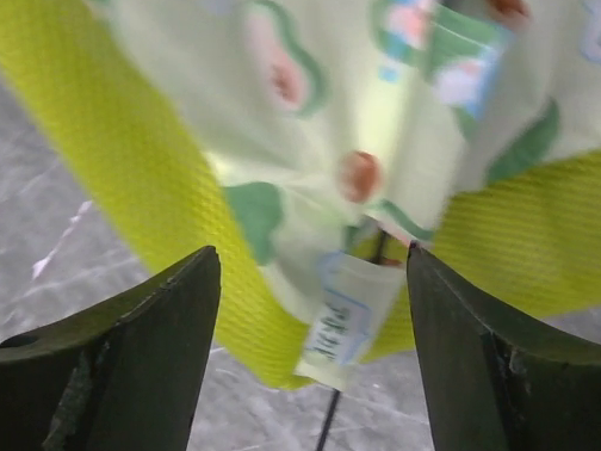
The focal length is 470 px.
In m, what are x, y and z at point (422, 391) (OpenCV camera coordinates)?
(0.073, 0.098, 0.279)

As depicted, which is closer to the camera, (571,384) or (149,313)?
(571,384)

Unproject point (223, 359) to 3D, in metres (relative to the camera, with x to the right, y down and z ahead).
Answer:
(-0.051, 0.089, 0.321)

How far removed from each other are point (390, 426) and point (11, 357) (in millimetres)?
270

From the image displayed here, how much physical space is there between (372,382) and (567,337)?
0.224 metres

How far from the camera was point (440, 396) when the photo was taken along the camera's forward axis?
10.7cm

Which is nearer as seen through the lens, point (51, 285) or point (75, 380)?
point (75, 380)

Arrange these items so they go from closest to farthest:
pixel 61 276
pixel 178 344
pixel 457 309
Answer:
pixel 457 309 < pixel 178 344 < pixel 61 276

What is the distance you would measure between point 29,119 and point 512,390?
1.105ft

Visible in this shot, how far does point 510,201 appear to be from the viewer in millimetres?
196

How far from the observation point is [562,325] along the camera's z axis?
23.9cm

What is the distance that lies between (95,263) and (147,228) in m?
0.136

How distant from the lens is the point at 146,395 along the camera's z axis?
0.311 feet

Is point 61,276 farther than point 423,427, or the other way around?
point 61,276

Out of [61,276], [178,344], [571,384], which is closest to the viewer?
[571,384]

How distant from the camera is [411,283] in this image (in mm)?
141

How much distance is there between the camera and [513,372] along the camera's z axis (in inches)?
2.49

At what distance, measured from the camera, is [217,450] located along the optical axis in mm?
349

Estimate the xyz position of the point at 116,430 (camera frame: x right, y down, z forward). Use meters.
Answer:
(-0.031, 0.035, 0.083)

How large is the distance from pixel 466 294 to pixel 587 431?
51mm

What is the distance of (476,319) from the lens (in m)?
0.086

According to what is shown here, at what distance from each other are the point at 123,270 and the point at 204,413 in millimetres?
116

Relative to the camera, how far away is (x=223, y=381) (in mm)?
327
